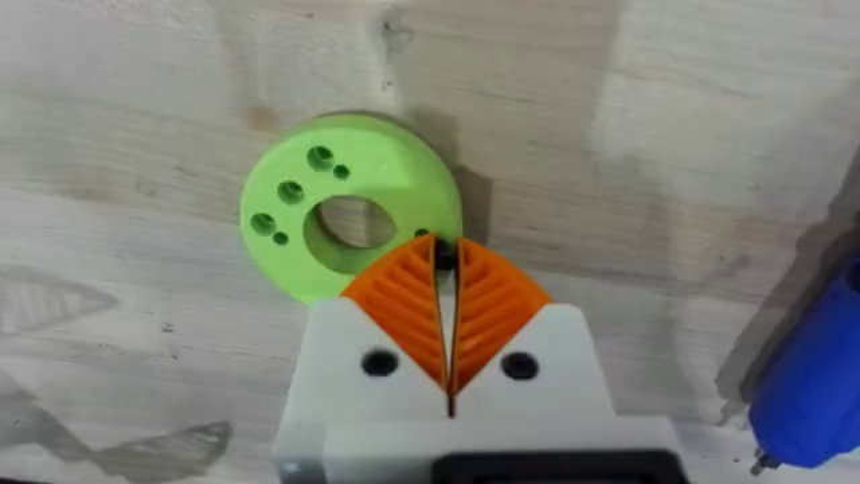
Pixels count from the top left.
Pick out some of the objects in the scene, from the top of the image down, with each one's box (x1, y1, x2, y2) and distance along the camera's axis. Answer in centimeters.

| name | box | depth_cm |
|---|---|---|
| green plastic ring | [241, 114, 462, 302] | 16.1 |
| blue screwdriver | [748, 257, 860, 475] | 22.0 |

